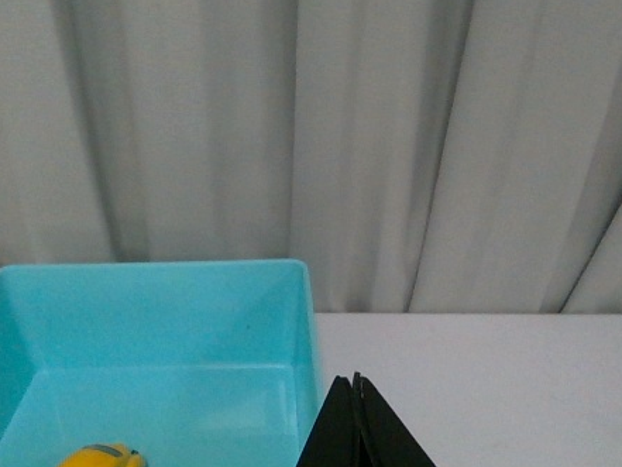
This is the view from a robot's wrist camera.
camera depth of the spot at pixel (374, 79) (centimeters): 43.1
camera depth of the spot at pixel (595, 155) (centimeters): 46.9
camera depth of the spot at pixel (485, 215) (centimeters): 48.9
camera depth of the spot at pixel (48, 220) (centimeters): 48.0
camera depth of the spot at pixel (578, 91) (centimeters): 43.0
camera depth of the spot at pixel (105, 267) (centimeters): 42.2
